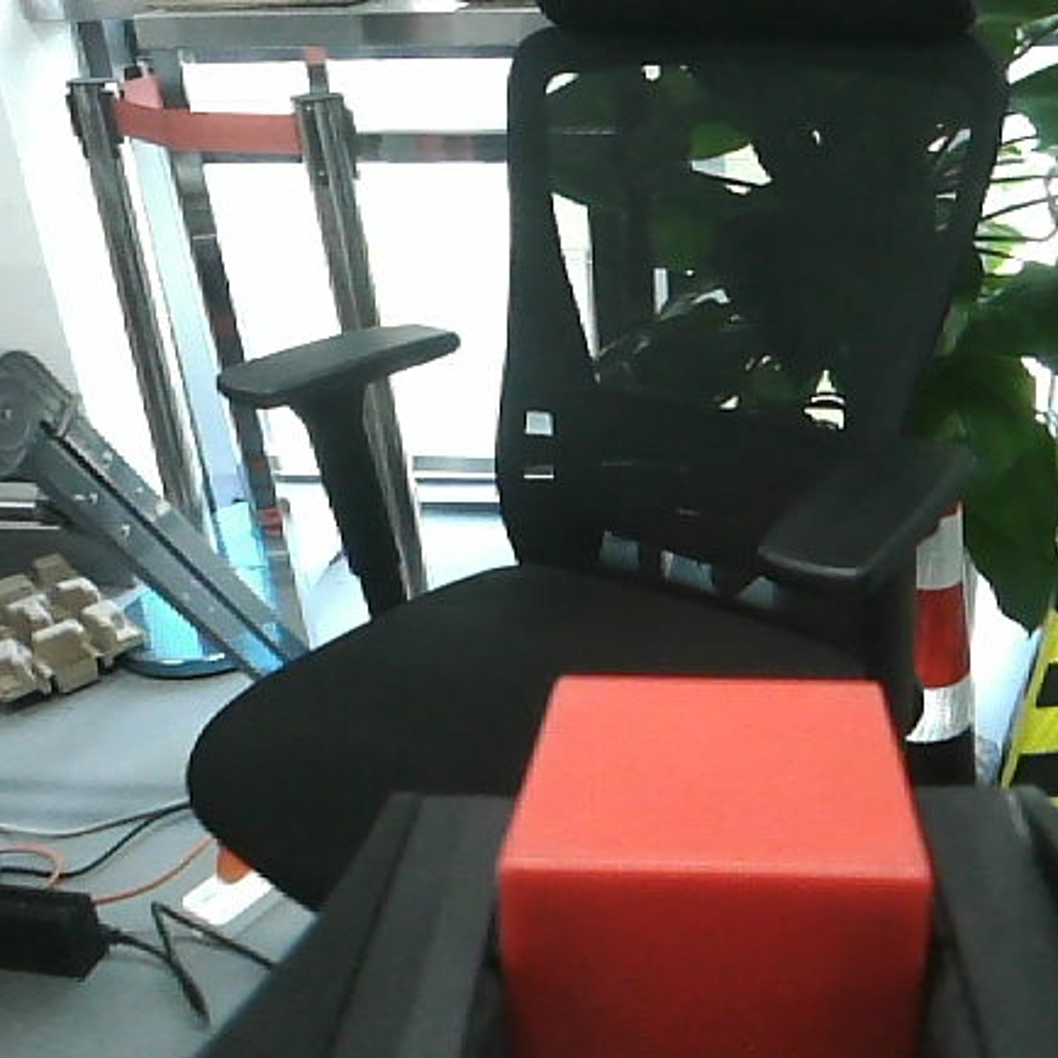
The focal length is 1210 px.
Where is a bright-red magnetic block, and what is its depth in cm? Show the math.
Pixel: (717, 883)
Edges: (500, 923), (927, 923)
Span in pixels = 927 - 500 = 427 px
Physical span ≈ 2.9 cm
Depth = focal length * physical span / span in pixels = 1210 * 2.9 / 427 = 8.2 cm
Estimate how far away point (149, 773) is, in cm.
169.1
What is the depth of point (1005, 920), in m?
0.082
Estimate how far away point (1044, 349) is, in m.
1.218
